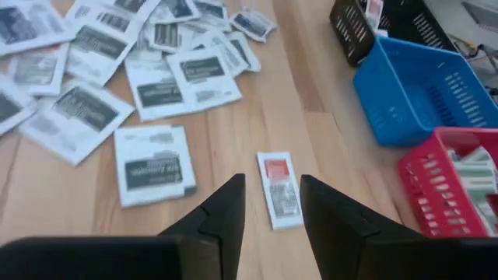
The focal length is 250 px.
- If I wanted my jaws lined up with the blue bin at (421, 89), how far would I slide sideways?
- right 22.7 centimetres
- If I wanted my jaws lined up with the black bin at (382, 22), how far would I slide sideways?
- right 19.1 centimetres
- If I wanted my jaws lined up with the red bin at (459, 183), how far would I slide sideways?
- right 15.9 centimetres
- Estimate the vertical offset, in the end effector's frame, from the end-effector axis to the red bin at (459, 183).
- down 4.7 centimetres
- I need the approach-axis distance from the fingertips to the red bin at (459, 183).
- approx. 8.1 centimetres
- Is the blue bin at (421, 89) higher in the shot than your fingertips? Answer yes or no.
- yes
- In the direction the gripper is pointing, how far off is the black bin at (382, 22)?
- approx. 32.4 centimetres
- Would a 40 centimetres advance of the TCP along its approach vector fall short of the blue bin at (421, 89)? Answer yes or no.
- no
